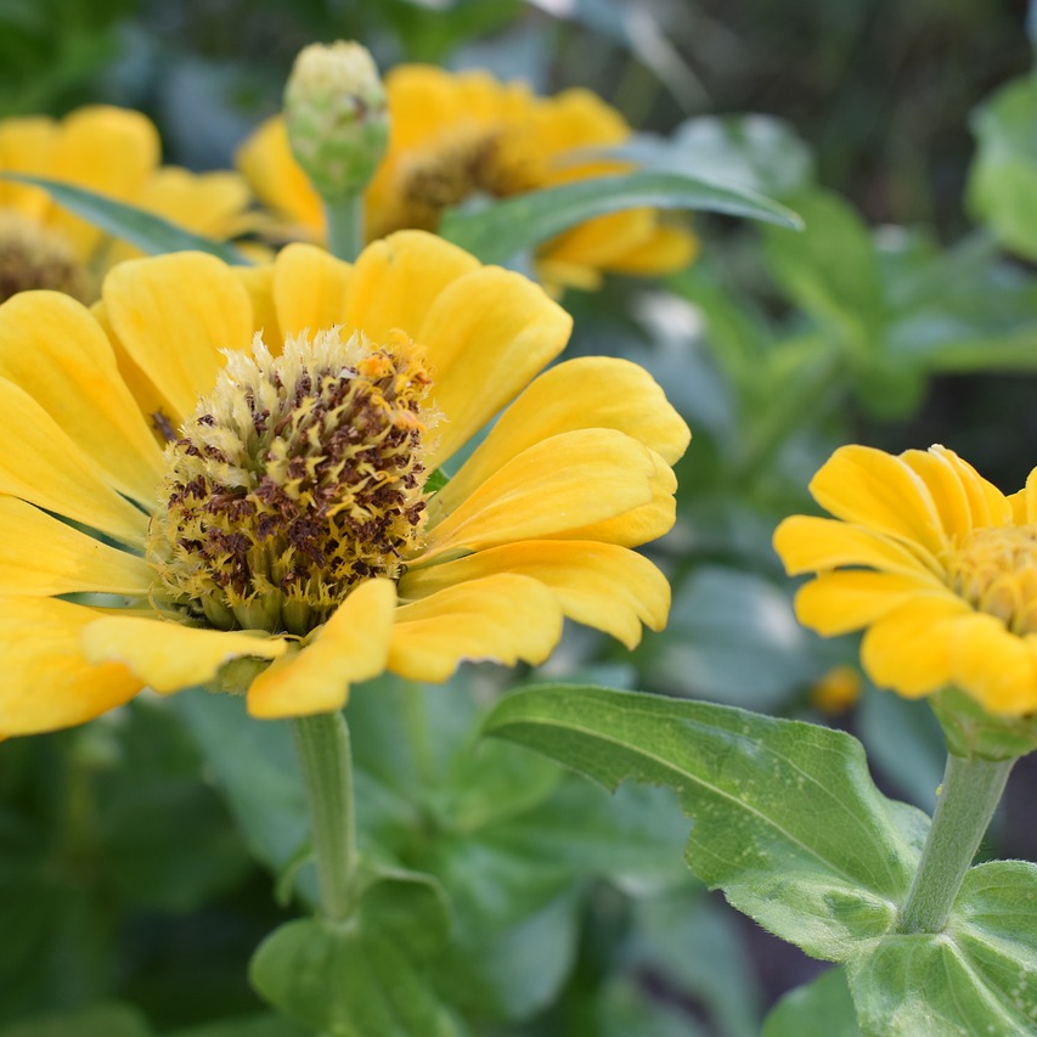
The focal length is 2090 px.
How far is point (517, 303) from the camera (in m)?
0.19
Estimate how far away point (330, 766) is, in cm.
18.3
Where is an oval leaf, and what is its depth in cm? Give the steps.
Pixel: (597, 201)
Edges: (439, 229), (794, 214)
Apparent size = √((794 − 439)² + (229 − 214)²) = 355 px
Real size ≈ 3.5 cm
Distance = focal length × real size ÷ apparent size = 2090 × 3.5 ÷ 355 = 20.6 cm
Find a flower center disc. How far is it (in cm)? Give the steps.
Pixel: (294, 482)
Edges: (181, 619), (409, 342)
Apparent size = √((409 − 181)² + (619 − 342)²) = 359 px
Real size ≈ 3.2 cm
Distance = focal length × real size ÷ apparent size = 2090 × 3.2 ÷ 359 = 18.6 cm
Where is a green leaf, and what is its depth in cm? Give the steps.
Pixel: (744, 804)
Edges: (529, 688), (906, 894)
Apparent size = √((906 − 529)² + (894 − 688)²) = 430 px
Real size ≈ 3.7 cm
Distance = focal length × real size ÷ apparent size = 2090 × 3.7 ÷ 430 = 18.0 cm
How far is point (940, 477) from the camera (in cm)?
17.4
